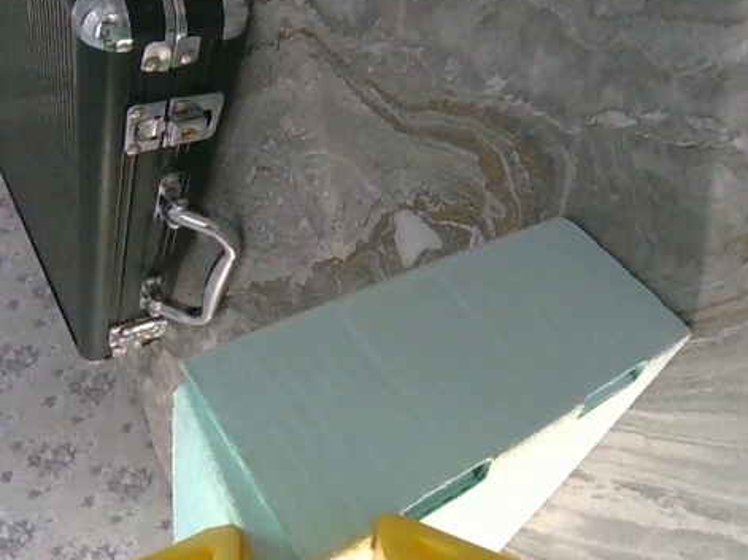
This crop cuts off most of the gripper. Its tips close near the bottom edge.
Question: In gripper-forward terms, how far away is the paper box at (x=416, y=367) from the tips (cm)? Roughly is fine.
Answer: Approx. 3 cm.

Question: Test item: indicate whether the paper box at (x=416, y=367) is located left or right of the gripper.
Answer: Right.

